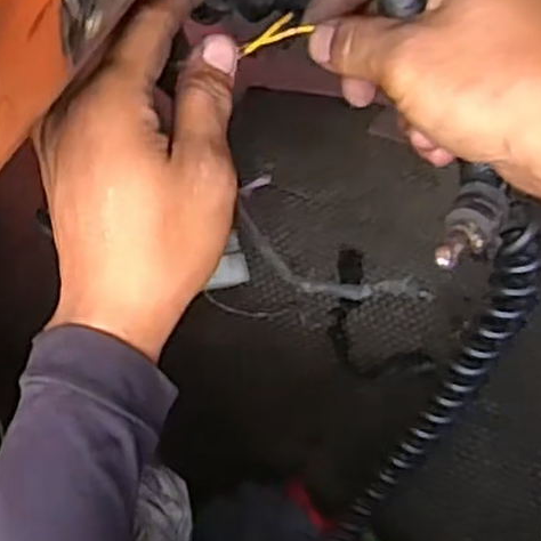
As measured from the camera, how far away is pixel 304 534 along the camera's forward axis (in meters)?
0.58

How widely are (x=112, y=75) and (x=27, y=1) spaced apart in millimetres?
109

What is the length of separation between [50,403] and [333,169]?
0.52 meters

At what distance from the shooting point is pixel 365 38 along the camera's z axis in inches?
13.70

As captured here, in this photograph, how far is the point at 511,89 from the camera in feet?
1.02

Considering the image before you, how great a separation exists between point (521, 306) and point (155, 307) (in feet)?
0.60

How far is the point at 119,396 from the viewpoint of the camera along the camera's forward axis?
31.3 cm

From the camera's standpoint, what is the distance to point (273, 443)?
24.75 inches

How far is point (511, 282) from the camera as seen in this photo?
0.41 meters

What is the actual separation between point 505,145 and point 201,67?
4.94 inches

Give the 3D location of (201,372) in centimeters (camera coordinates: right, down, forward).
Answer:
(-5.5, 8.1, 64.9)

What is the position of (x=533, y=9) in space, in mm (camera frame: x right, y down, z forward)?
(89, -88, 317)

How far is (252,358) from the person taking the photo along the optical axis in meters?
0.67

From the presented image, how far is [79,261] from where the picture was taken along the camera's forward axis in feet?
1.07

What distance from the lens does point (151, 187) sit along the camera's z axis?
0.32 metres

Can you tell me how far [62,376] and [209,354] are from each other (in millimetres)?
353

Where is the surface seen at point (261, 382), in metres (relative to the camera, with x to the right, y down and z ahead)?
(-0.008, 0.090, 0.658)

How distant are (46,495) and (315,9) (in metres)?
0.24
